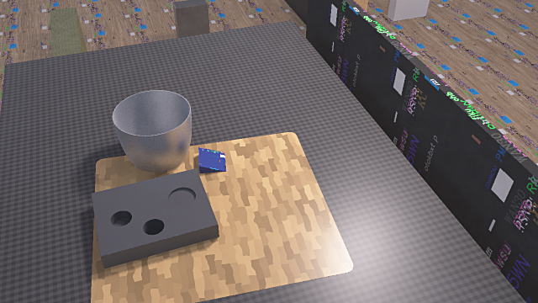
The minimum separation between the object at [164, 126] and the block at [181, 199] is 3.4 cm.
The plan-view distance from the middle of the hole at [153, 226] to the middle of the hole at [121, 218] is 5.5 cm.
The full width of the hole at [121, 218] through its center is 3.2 cm.
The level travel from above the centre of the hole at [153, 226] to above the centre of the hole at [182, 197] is 7.1 cm.
